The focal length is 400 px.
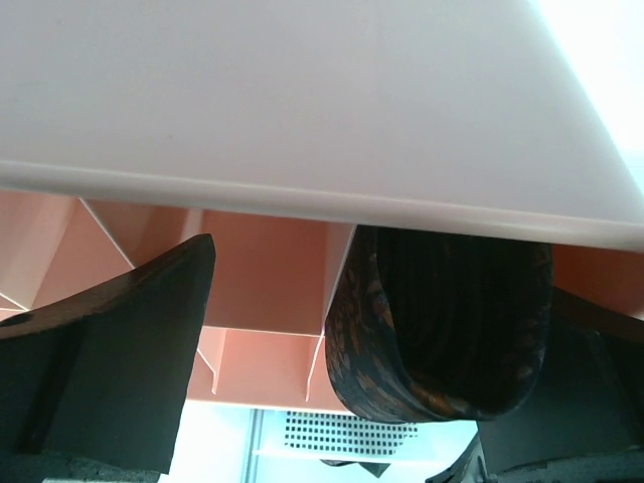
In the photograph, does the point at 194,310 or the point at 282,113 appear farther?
the point at 194,310

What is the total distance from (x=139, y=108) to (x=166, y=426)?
0.087 metres

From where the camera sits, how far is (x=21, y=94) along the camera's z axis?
6.0 centimetres

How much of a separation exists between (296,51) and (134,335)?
68mm

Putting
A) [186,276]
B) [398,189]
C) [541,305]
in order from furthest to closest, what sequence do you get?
[186,276] > [541,305] > [398,189]

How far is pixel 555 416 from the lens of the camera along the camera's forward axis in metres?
0.081

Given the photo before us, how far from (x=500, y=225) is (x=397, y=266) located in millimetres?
49

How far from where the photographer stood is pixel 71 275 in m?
0.158

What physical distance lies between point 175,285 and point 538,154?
0.091m

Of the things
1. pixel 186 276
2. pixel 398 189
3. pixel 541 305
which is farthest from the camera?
pixel 186 276

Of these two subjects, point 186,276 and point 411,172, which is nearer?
point 411,172

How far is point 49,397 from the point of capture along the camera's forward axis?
6.2cm

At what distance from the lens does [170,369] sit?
0.108 m

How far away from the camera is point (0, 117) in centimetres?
5.8

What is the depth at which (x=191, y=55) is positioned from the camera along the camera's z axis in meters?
0.068

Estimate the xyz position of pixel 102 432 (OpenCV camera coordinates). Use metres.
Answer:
(-0.044, 0.037, 0.077)

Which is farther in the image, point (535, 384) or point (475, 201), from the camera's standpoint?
point (535, 384)

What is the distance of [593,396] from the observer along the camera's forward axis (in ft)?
0.232

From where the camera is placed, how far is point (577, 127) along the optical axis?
0.071m

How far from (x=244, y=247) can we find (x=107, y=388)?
0.089 m

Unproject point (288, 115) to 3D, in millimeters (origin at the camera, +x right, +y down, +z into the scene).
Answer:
(-6, -21, 64)

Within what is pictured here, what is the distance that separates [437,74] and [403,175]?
25 millimetres

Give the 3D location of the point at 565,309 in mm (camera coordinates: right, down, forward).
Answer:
(51, 14, 83)
